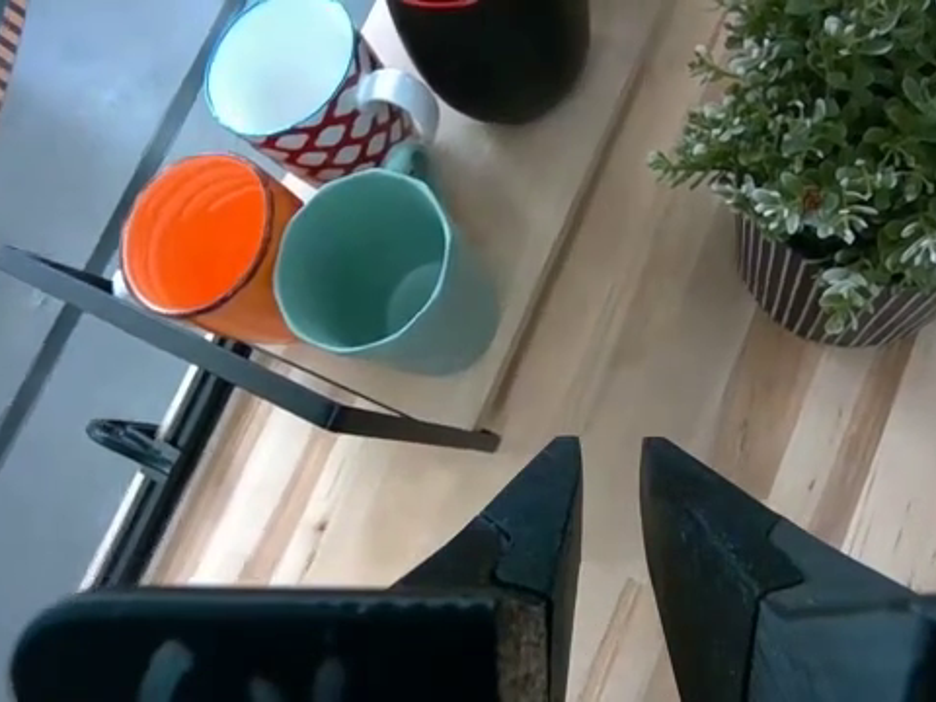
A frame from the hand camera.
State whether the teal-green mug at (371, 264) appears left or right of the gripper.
Easy: left.
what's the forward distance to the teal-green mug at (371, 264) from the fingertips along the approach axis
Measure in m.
Approximately 0.24 m.
